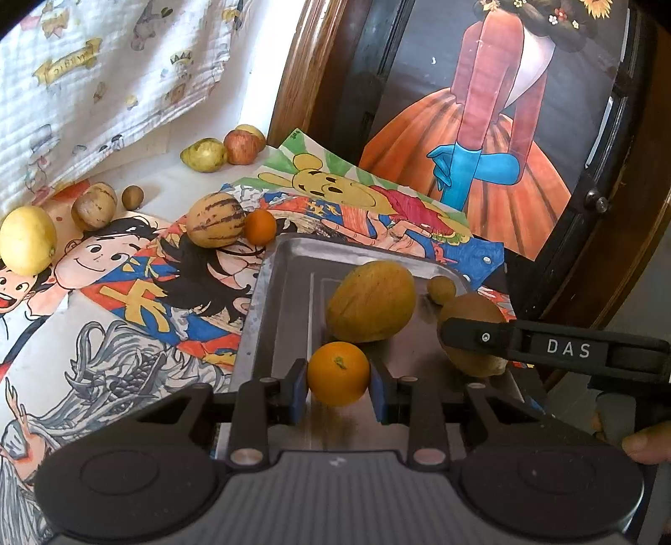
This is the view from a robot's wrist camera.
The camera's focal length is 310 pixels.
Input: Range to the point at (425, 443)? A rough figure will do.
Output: ~65 millimeters.
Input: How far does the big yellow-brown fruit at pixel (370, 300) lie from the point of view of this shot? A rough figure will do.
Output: ~194 millimeters.
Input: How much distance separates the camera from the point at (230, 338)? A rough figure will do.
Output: ~186 millimeters.
